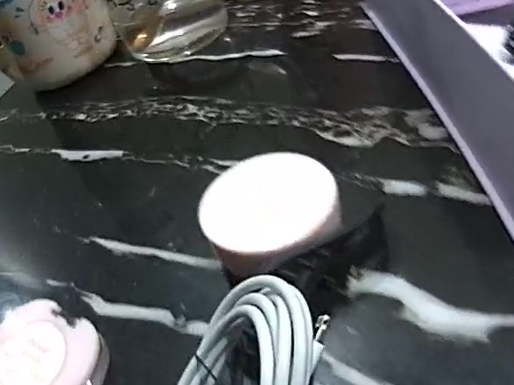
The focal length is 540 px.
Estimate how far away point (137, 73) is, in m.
0.335
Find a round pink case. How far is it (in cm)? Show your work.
Location: (269, 210)
Edge pixels: (208, 240), (333, 175)
Apparent size = √((333 - 208)² + (240 - 175)²) = 141 px
Real size ≈ 5.0 cm
Distance = focal length · real size / apparent size = 540 · 5.0 / 141 = 19.1 cm
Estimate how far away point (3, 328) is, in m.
0.197
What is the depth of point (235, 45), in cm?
32.4
